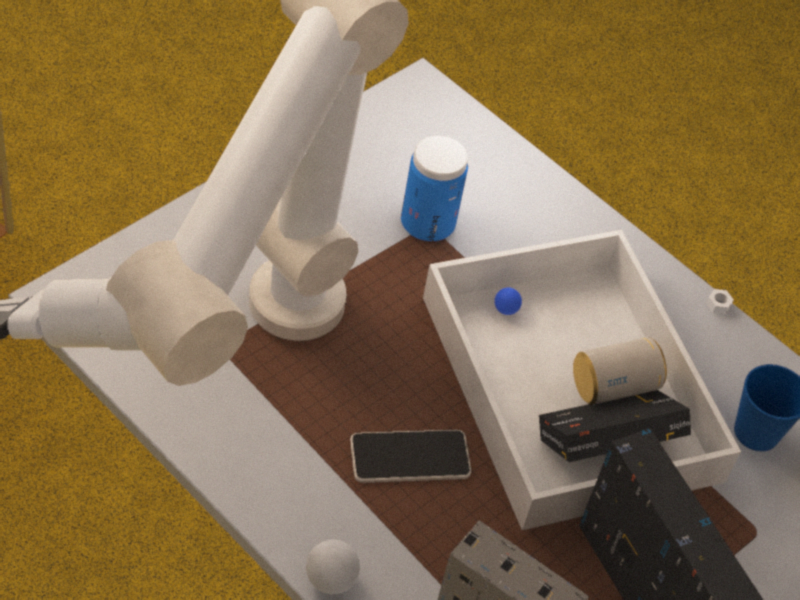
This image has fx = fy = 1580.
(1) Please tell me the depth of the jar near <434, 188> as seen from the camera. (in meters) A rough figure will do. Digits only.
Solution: 2.3
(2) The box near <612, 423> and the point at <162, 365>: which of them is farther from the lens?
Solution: box near <612, 423>
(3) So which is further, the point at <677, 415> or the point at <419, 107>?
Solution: point at <419, 107>
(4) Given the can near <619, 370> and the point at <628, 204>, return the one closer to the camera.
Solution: can near <619, 370>
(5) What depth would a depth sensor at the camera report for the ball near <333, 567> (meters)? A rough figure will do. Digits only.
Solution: 1.9
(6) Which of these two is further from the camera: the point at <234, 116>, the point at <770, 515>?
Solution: point at <234, 116>
